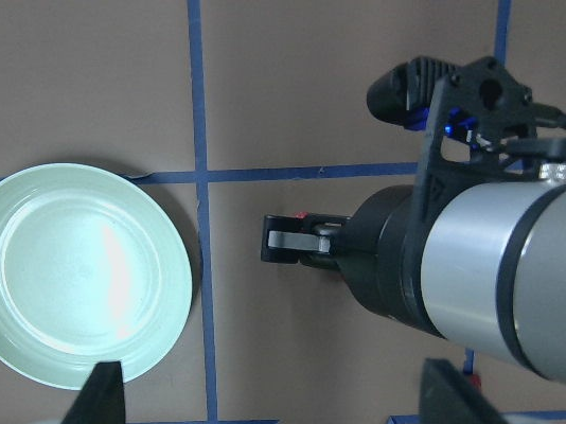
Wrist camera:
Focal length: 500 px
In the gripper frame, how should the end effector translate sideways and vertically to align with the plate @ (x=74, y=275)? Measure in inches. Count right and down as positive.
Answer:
-6.2, 1.4
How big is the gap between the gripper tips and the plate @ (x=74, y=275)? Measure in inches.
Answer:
12.2
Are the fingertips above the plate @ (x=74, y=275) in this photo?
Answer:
no
